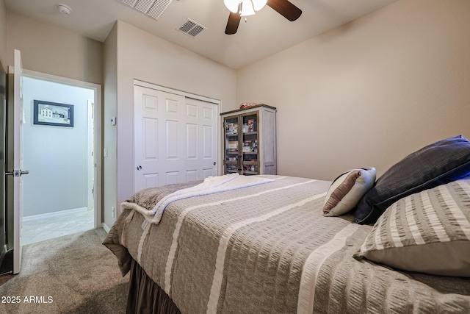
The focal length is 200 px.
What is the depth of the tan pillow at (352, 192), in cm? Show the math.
Edges: (367, 167), (325, 216)
Actual size ~ 30.3 cm
Size in the image = sqrt((367 - 325)**2 + (216 - 167)**2) = 65 px
Depth = focal length * actual size / size in the image = 200 * 30.3 / 65 = 93.2 cm
